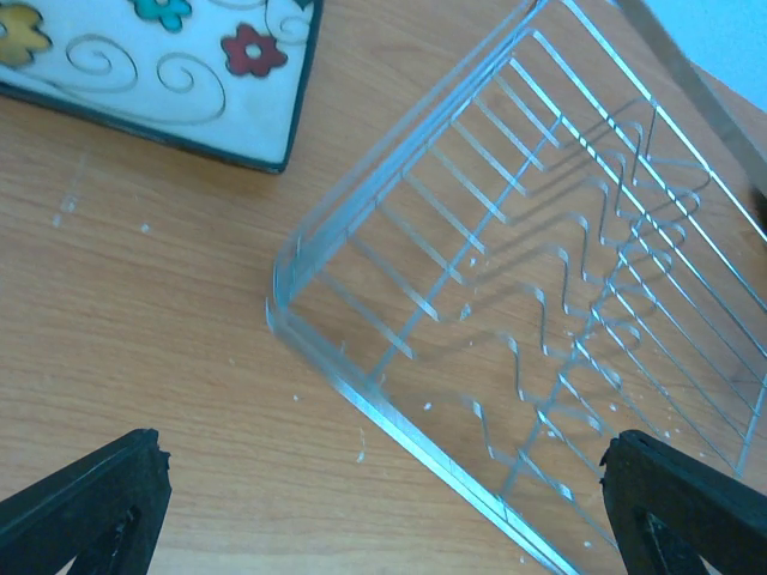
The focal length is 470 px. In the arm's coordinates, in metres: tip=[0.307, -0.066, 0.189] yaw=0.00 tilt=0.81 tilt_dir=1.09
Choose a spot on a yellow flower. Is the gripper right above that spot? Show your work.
Yellow flower: at (22, 38)
Going straight down, the gripper lands at: (240, 432)
Gap right in the picture ≈ -0.126 m
Gap up in the picture ≈ 0.193 m
Picture right, in the arm's axes = (cos(yaw), sin(yaw)) = (cos(0.00), sin(0.00)) = (1.000, 0.000)
Picture up, in the arm's axes = (-sin(yaw), cos(yaw)) = (0.000, 1.000)
Move = gap right × picture right + gap up × picture up = -0.126 × (1.000, 0.000) + 0.193 × (0.000, 1.000) = (-0.126, 0.193) m
Goal = tip + move = (0.307, -0.066) + (-0.126, 0.193) = (0.181, 0.127) m
Distance to move = √((-0.126)² + 0.193²) = 0.230 m
Lined up (within 0.02 m)? 0.230 ≥ 0.02, so no
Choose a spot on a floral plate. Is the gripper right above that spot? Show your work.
Floral plate: at (206, 77)
Going straight down, the gripper lands at: (240, 432)
Gap right in the picture ≈ -0.038 m
Gap up in the picture ≈ 0.201 m
Picture right, in the arm's axes = (cos(yaw), sin(yaw)) = (cos(0.00), sin(0.00)) = (1.000, 0.000)
Picture up, in the arm's axes = (-sin(yaw), cos(yaw)) = (0.000, 1.000)
Move = gap right × picture right + gap up × picture up = -0.038 × (1.000, 0.000) + 0.201 × (0.000, 1.000) = (-0.038, 0.201) m
Goal = tip + move = (0.307, -0.066) + (-0.038, 0.201) = (0.269, 0.135) m
Distance to move = √((-0.038)² + 0.201²) = 0.205 m
Lined up (within 0.02 m)? 0.205 ≥ 0.02, so no
